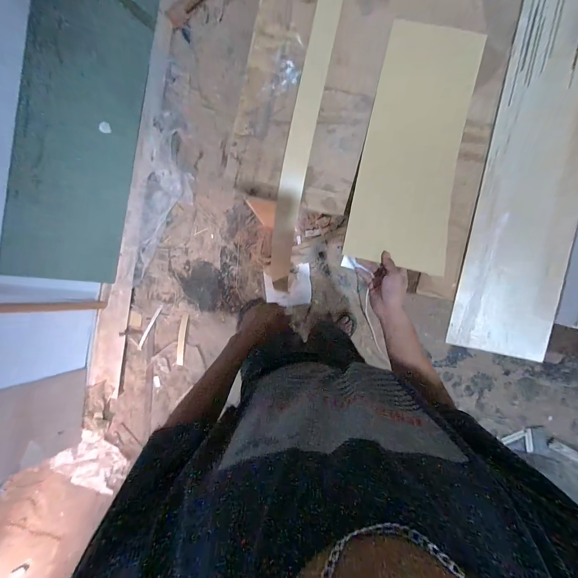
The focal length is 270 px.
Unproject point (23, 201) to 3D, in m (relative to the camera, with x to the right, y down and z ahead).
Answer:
(-1.210, -0.398, 1.213)

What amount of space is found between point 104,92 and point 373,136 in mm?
1506

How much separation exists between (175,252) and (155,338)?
1.668 feet

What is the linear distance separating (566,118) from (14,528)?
10.144 ft

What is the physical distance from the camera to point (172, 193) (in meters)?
1.499

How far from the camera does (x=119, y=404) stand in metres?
1.591

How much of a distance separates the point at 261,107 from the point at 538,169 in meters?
0.644

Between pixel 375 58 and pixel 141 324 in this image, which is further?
pixel 141 324

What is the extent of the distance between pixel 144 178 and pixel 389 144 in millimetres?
1363

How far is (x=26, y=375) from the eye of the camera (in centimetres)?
153.1

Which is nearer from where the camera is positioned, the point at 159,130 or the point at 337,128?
the point at 337,128

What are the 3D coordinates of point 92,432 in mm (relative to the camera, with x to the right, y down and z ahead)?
(-1165, 855, 1579)

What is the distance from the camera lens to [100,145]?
4.640 feet

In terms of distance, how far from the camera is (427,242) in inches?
24.21

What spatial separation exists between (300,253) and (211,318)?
0.627 meters

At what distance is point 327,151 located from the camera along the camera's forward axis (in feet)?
2.042

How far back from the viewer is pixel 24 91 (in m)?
1.158

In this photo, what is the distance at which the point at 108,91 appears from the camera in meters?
1.372

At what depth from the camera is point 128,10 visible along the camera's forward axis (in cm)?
133.3

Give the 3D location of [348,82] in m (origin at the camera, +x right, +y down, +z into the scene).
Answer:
(0.138, -0.481, 0.620)

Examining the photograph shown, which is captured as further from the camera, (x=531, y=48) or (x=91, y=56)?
(x=91, y=56)
